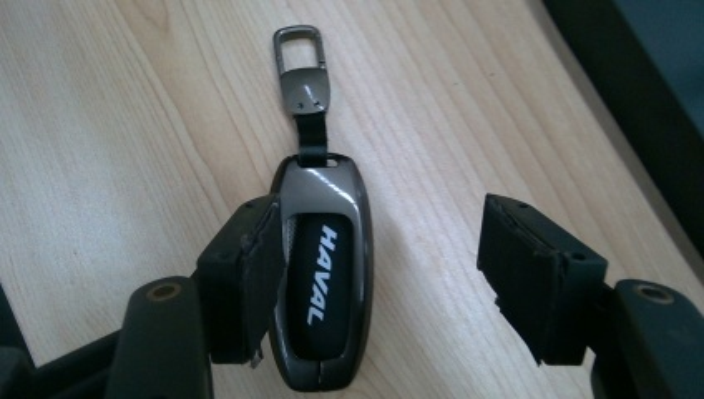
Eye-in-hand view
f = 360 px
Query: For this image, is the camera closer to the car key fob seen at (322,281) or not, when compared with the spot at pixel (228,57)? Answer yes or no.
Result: Yes
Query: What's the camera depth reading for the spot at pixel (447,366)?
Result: The camera is 0.149 m from the spot at pixel (447,366).
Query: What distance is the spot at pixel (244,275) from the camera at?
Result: 0.068 m or so.
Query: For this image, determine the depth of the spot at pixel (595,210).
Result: I'd estimate 0.162 m.
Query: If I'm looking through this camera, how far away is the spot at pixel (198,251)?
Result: Roughly 0.147 m from the viewpoint.
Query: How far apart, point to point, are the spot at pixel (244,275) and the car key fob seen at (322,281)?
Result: About 0.068 m apart.
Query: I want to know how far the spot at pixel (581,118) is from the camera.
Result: Roughly 0.168 m.
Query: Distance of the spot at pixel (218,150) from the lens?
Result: Roughly 0.153 m from the viewpoint.
